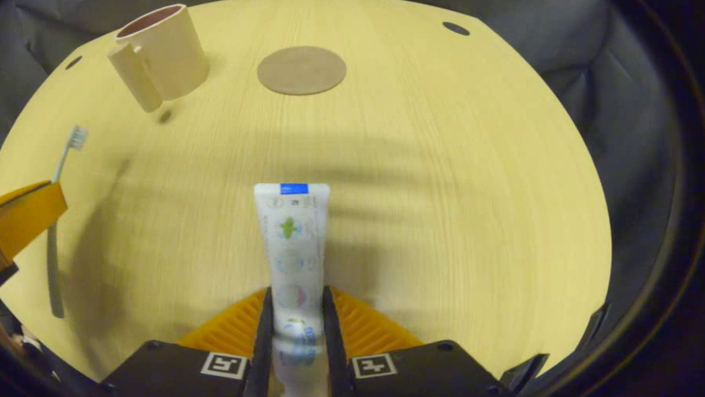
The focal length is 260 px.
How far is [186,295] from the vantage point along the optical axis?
12.7 cm

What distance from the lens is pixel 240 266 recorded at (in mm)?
142

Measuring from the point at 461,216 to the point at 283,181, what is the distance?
0.136 meters

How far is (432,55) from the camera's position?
0.889ft

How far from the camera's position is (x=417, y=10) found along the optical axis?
0.351m

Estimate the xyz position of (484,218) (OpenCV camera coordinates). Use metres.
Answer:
(0.108, 0.019, 0.183)

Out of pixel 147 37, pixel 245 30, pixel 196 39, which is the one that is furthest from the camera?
pixel 245 30

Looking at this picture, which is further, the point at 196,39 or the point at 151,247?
the point at 196,39

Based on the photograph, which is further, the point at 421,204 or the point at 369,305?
the point at 421,204

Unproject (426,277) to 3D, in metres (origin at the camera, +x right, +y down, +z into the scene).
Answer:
(0.052, 0.060, 0.158)

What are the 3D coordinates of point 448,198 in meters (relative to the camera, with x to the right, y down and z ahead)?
(0.075, 0.001, 0.185)

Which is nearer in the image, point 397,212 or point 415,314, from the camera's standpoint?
point 415,314

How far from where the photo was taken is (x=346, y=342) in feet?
0.289

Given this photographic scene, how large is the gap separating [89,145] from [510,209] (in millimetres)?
428

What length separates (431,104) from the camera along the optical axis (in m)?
0.225

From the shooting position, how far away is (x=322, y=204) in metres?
0.112

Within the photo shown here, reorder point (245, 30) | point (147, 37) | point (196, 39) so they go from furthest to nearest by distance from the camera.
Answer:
point (245, 30) → point (196, 39) → point (147, 37)

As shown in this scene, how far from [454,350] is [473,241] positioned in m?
0.117

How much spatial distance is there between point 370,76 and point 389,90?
0.090 ft

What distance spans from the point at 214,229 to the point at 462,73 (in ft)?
1.090

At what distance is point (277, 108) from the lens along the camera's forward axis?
0.196 meters

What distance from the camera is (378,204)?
6.85 inches

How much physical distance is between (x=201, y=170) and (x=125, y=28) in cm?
20.3
